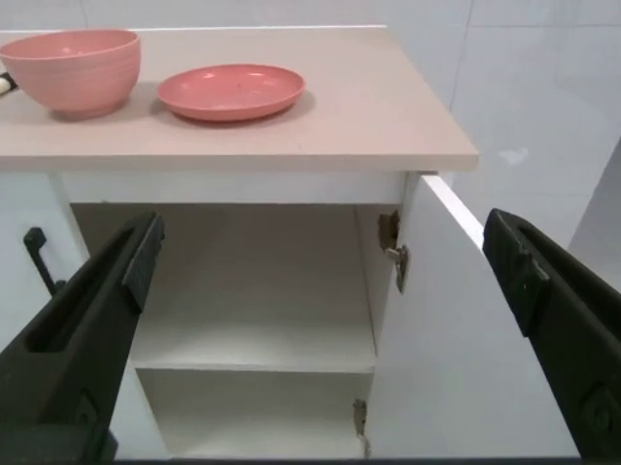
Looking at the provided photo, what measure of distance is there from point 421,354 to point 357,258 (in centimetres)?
37.9

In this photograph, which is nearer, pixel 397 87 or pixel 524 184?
pixel 397 87

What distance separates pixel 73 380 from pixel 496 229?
4.33 inches

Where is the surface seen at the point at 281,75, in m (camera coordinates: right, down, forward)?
(-0.037, -0.197, 0.531)

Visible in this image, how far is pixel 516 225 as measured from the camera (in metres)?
0.116

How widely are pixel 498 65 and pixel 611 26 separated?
0.221m

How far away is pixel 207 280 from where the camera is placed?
762 millimetres

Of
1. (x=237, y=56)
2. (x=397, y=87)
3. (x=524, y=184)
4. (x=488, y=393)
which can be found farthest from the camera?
(x=524, y=184)

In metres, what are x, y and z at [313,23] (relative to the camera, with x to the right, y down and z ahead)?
(0.005, -0.430, 0.874)

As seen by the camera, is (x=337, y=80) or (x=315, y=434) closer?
(x=337, y=80)

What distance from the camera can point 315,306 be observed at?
2.356 ft

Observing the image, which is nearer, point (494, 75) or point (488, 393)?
point (488, 393)

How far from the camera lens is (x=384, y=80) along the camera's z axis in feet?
1.876

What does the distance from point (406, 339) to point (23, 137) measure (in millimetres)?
464

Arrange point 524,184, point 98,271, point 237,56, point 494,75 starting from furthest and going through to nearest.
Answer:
point 524,184, point 494,75, point 237,56, point 98,271

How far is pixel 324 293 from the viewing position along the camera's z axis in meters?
0.743

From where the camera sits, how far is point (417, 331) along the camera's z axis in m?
0.450

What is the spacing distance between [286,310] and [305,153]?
0.378 metres

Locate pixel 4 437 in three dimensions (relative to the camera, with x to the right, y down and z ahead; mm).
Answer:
(-44, 30, 60)

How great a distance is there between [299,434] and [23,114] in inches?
27.85

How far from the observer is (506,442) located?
29.9 centimetres

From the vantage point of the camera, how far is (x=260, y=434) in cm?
82.4

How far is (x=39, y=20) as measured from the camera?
2.802 feet
